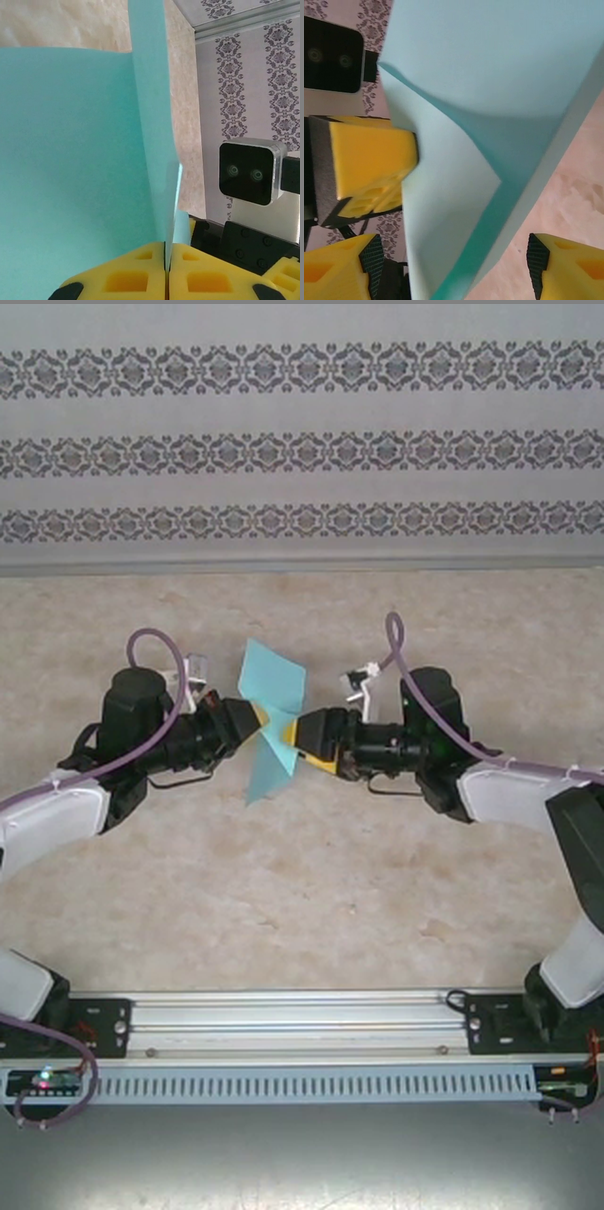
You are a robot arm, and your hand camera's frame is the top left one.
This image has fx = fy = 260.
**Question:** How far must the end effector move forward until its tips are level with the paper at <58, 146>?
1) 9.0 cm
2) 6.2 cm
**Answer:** 1) 9.0 cm

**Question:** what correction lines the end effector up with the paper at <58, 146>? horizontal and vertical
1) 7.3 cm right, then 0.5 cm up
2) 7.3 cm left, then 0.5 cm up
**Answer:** 2) 7.3 cm left, then 0.5 cm up

